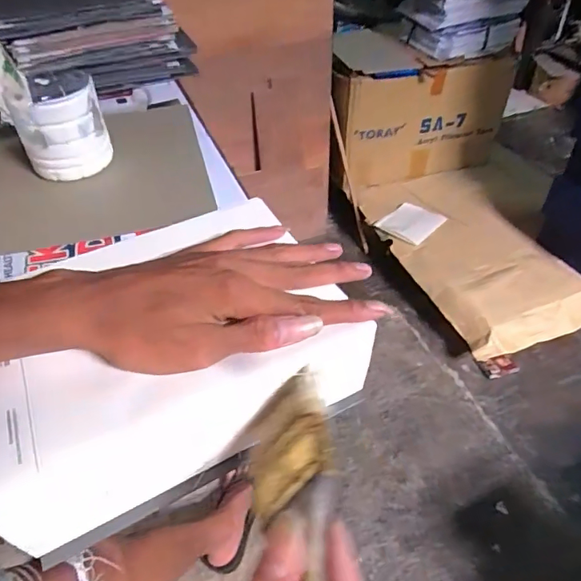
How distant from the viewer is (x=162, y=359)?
26.3 centimetres

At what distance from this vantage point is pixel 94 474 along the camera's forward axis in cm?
25.2

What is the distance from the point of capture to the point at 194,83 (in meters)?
1.40

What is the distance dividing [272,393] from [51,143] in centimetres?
37.0

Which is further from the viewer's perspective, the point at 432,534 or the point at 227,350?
the point at 432,534

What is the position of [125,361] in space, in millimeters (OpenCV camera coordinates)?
(-91, 39, 266)

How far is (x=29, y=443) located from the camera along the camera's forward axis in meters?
0.23

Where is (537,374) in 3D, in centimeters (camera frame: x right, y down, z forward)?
(66.5, 22.5, 130.3)

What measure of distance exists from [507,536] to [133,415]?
104.9 cm

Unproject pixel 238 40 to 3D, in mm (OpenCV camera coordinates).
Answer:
(-142, -677, 1309)

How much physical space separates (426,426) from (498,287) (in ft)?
1.47

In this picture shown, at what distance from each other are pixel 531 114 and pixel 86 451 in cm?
270.5

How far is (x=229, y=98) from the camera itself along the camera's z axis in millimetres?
1426

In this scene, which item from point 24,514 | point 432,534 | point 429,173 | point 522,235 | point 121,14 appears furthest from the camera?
point 429,173

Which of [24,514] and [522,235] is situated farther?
[522,235]

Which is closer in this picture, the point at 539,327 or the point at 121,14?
the point at 121,14

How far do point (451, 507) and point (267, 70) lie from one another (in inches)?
48.07

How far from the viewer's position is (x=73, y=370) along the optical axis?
27.2cm

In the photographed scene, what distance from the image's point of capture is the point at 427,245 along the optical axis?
1.45 metres

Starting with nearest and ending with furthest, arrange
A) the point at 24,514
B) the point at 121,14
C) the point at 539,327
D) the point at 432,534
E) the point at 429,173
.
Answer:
1. the point at 24,514
2. the point at 121,14
3. the point at 432,534
4. the point at 539,327
5. the point at 429,173

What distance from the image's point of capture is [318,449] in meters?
0.23

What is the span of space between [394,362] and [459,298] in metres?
0.26

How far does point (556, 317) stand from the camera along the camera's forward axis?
1.29 meters
